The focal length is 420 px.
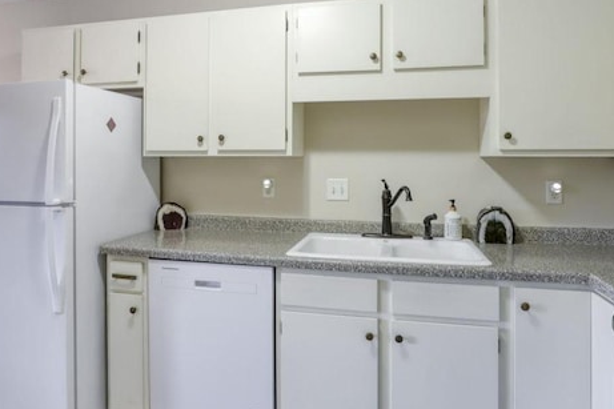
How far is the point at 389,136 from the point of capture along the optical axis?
89.9 inches

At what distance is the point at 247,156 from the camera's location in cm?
238

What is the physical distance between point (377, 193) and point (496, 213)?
580 mm

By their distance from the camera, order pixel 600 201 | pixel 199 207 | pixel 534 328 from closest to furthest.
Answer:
1. pixel 534 328
2. pixel 600 201
3. pixel 199 207

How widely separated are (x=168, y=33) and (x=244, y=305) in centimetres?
144

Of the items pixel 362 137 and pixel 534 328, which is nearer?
pixel 534 328

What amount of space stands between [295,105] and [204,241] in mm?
828

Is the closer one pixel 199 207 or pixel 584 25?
pixel 584 25

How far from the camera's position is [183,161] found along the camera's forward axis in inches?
99.3

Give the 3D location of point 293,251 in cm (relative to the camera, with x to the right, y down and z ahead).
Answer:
(-6, 20, 190)

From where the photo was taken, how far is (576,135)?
1850mm

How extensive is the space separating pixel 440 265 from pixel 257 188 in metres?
1.17

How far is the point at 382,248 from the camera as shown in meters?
2.15

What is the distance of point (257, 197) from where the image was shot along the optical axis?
247 cm

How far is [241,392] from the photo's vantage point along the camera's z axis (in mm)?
1897

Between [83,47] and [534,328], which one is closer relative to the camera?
[534,328]

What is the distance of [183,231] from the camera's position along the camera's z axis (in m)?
2.42

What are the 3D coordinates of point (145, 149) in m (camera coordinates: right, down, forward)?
(-0.87, -0.30, 2.22)

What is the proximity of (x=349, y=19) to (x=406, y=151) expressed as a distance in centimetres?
74

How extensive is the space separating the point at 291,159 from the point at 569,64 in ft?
4.51

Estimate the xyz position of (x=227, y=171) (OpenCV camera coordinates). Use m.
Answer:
(-0.48, -0.20, 2.50)

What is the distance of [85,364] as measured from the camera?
193cm

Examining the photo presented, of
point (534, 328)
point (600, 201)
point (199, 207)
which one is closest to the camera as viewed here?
point (534, 328)
